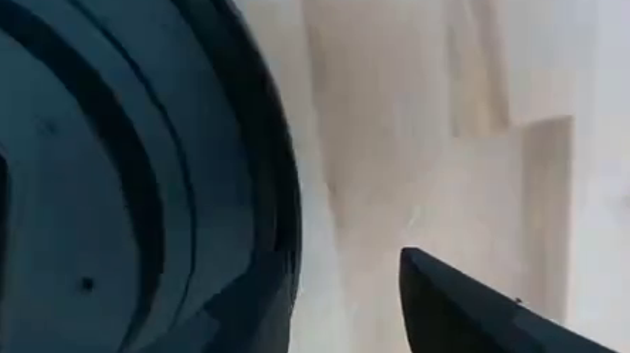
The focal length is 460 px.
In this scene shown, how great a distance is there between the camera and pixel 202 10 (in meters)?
0.12

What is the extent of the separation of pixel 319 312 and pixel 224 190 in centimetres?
6.9

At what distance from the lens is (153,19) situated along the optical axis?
119 mm

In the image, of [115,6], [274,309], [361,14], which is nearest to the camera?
[274,309]

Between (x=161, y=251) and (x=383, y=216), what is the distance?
0.256ft

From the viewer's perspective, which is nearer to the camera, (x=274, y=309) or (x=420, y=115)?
(x=274, y=309)

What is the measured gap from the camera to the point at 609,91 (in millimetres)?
170

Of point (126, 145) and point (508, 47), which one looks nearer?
point (126, 145)

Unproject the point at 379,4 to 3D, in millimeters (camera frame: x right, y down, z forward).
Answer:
(20, -54, 146)

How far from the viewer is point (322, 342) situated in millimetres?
178

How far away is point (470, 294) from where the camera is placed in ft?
0.26

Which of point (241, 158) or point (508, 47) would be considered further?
point (508, 47)

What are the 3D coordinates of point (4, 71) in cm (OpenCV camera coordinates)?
(-8.0, -2.7, 11.6)

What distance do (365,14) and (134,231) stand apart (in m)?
0.10

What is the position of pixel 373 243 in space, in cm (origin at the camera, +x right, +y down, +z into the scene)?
(2.2, 2.5, 17.0)

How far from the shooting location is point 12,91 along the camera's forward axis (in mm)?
118

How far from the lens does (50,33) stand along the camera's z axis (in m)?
0.12

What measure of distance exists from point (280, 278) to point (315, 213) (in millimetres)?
75

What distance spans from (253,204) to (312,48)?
5.3 centimetres

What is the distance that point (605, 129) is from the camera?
0.17 meters

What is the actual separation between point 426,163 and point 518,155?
0.118 feet

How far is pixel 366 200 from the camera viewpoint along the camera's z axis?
16.4 centimetres

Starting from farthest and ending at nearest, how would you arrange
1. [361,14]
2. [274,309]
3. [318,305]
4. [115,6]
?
[318,305]
[361,14]
[115,6]
[274,309]
